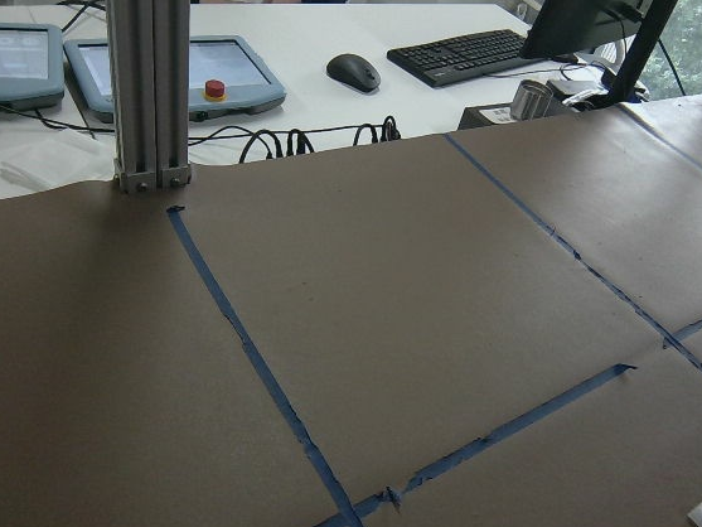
In this photo, of the spot at pixel (245, 135) and the spot at pixel (629, 428), the one closer to the camera is the spot at pixel (629, 428).
Along the camera's viewing axis, the spot at pixel (542, 144) is 85.9 cm out.
Of the spot at pixel (286, 255) and the spot at pixel (653, 498), the shallower in depth is the spot at pixel (653, 498).
Along the camera's viewing axis, the spot at pixel (450, 323) is 54.7 cm out.
